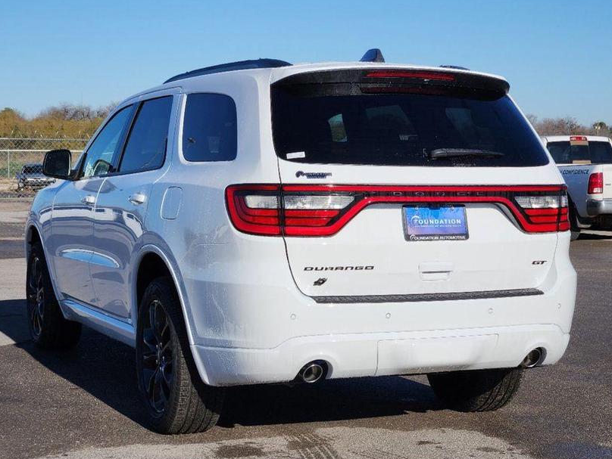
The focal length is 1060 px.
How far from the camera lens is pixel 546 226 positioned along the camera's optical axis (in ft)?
17.7

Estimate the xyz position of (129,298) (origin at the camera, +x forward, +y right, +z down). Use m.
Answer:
(6.07, -1.01, 0.39)

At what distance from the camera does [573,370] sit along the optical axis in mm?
7443

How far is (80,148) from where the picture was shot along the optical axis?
158 ft

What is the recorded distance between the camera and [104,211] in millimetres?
6480

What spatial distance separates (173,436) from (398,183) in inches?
71.1

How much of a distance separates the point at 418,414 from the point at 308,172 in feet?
6.41

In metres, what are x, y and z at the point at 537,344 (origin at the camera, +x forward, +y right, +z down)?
(5.33, 1.16, 0.58)

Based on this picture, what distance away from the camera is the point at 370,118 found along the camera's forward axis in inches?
204

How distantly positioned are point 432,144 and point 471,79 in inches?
20.0

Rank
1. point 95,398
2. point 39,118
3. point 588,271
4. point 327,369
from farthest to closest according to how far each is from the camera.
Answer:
point 39,118, point 588,271, point 95,398, point 327,369

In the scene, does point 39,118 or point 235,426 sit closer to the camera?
point 235,426

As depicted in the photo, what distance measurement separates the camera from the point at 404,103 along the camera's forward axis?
5.27 metres

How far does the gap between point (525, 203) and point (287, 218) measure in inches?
50.2

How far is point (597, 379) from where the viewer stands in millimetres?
7116

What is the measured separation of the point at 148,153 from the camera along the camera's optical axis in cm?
617

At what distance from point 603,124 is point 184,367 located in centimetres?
6620

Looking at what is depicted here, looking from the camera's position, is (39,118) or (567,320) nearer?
(567,320)

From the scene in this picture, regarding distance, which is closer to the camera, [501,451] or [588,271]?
[501,451]

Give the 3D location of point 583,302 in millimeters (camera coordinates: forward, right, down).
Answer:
(11007, 2870, 759)

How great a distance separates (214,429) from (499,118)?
7.33 feet

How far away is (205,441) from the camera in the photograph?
5.44 m

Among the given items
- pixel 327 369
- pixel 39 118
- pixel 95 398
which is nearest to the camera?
pixel 327 369
